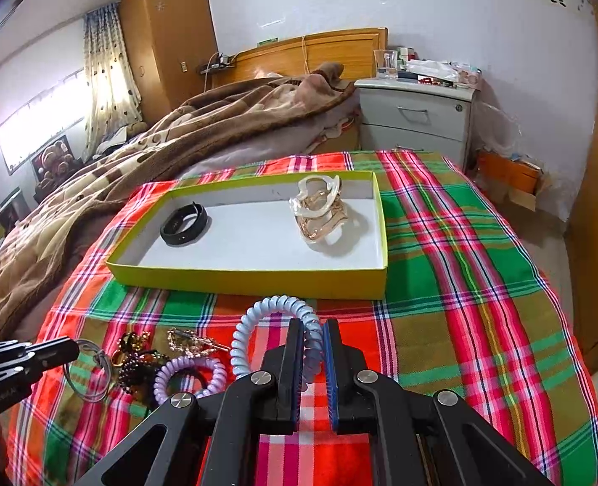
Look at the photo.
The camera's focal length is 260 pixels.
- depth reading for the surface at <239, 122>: 661mm
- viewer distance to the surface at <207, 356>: 157mm
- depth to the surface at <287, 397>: 68mm
